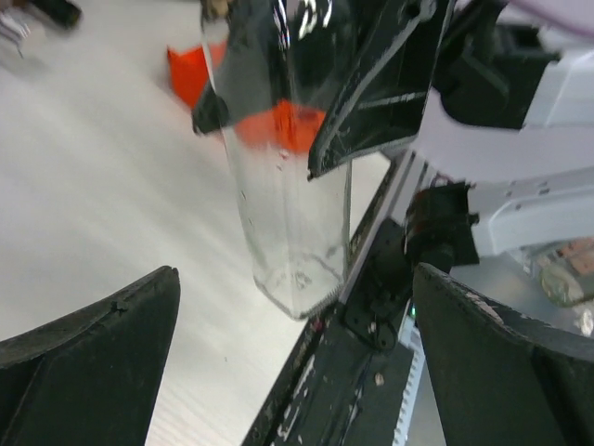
> I'm wondering how far the surface at (507, 392) is from the surface at (574, 387).
Options: 0.033 m | 0.048 m | 0.071 m | 0.022 m
0.022 m
> I'm wondering how far the surface at (325, 118) is from the surface at (458, 377).
Options: 0.108 m | 0.161 m
0.108 m
> I'm wondering how far the surface at (5, 196) is from the surface at (313, 247).
Options: 0.572 m | 0.272 m
0.272 m
> Who is nearer to the camera, the surface at (507, 392) or the surface at (313, 247)?
Options: the surface at (313, 247) | the surface at (507, 392)
the surface at (507, 392)
